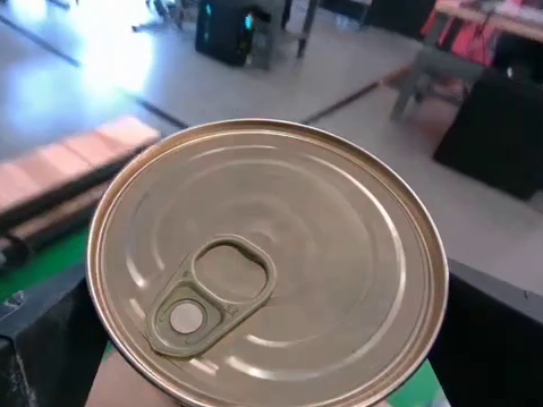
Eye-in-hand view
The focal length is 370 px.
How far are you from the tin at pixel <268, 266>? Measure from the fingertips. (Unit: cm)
2.1 cm, roughly.

